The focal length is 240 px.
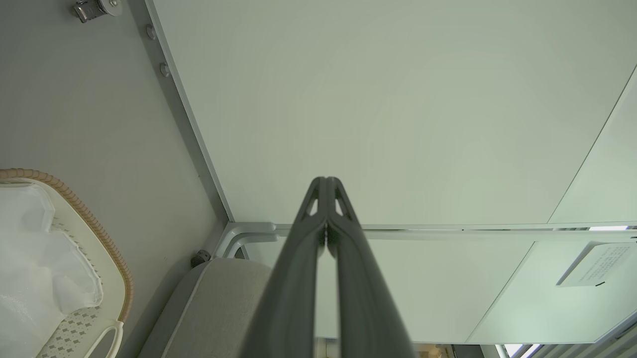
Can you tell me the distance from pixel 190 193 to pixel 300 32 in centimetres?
59.6

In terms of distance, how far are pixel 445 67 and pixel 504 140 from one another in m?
0.276

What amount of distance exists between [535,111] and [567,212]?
430mm

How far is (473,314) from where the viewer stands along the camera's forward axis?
3.803ft

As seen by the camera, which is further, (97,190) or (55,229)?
(97,190)

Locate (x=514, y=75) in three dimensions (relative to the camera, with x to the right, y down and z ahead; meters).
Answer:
(0.449, -0.218, 0.545)

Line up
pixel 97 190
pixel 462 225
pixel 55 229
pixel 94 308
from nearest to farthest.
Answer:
1. pixel 55 229
2. pixel 94 308
3. pixel 97 190
4. pixel 462 225

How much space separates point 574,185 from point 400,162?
20.79 inches

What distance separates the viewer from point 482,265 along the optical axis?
36.77 inches

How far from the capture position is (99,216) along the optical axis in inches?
19.12

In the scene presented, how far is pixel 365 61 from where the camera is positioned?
1.854ft

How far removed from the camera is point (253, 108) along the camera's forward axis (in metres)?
0.661

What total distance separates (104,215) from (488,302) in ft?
4.795

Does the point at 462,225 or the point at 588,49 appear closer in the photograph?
the point at 588,49

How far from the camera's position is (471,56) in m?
0.533

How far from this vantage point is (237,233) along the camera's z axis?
0.926 meters

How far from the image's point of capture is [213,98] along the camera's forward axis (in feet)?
2.140

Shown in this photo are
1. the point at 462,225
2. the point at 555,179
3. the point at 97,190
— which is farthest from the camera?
the point at 462,225

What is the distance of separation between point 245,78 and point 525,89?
68.2 cm

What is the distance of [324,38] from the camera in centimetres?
54.7

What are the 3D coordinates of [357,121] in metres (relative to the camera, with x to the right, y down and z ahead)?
(0.101, -0.132, 0.654)

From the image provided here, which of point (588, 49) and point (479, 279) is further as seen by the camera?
point (479, 279)

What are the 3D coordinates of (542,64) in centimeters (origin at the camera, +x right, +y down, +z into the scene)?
(50.3, -23.7, 52.7)
